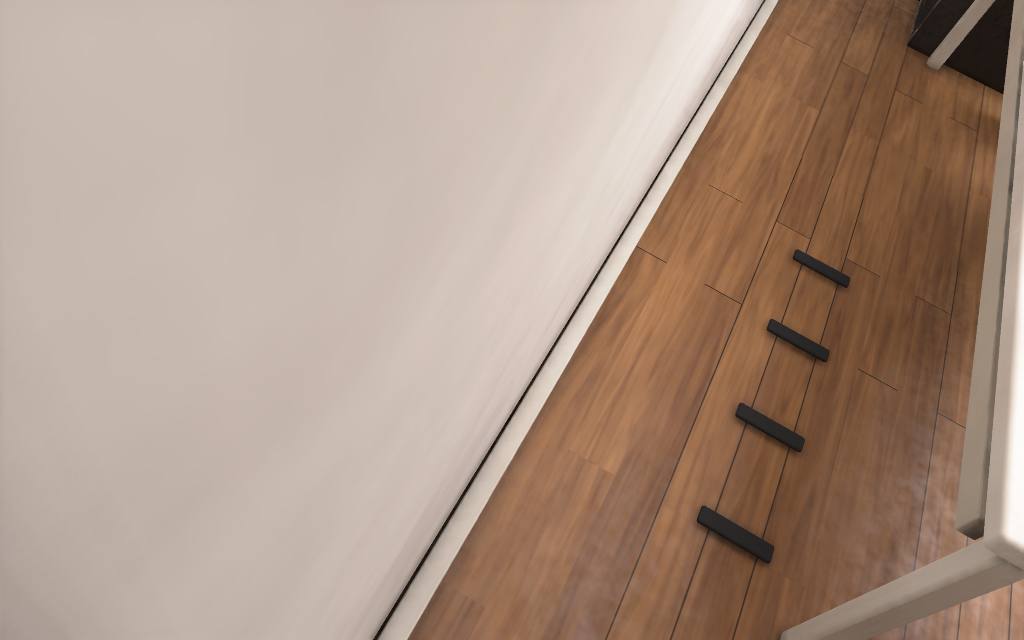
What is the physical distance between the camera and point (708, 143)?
274.4 cm

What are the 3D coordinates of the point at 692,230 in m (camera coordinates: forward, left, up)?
(2.456, -0.586, 0.290)

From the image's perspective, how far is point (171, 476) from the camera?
189 mm

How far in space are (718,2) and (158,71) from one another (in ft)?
3.437

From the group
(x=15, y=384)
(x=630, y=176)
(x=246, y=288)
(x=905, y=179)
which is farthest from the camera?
(x=905, y=179)

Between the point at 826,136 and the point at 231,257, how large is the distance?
3.155 meters

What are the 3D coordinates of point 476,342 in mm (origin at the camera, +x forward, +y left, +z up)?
(584, 27, -17)

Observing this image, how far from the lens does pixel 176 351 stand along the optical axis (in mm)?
157

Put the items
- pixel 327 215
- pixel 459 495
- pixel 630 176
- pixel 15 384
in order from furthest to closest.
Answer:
pixel 459 495 → pixel 630 176 → pixel 327 215 → pixel 15 384

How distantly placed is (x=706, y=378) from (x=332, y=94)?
205.3 cm

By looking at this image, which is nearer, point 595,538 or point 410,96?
point 410,96

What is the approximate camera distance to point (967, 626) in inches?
73.45

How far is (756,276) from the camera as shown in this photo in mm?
2403

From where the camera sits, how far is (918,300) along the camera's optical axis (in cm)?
252.4

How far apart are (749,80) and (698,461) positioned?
5.869 feet

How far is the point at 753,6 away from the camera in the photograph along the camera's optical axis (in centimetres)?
256.0

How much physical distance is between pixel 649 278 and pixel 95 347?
2.214 m

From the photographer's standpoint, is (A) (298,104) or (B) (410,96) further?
(B) (410,96)

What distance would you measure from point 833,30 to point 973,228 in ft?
3.913

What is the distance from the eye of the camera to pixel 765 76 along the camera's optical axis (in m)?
3.097

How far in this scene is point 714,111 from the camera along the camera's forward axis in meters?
2.868

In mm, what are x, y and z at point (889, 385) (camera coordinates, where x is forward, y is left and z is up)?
(2269, -1132, -196)
